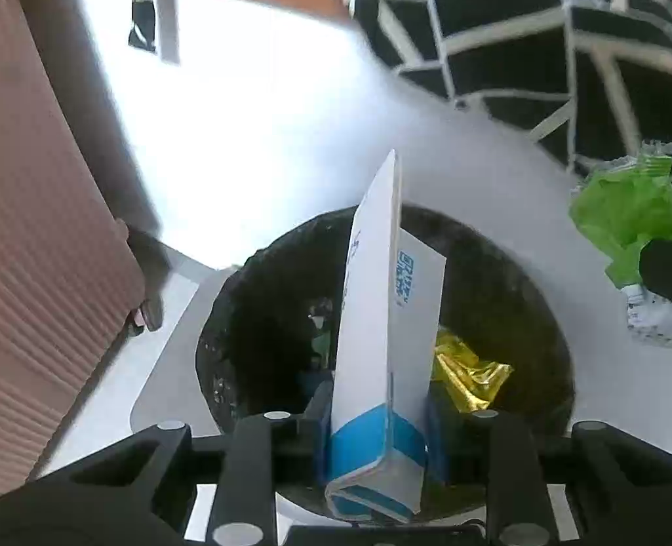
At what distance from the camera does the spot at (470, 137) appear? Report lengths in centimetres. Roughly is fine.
36
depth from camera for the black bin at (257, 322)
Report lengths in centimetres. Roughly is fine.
44
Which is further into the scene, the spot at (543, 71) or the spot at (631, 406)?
spot at (631, 406)
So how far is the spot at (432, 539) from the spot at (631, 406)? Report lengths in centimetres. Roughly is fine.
57
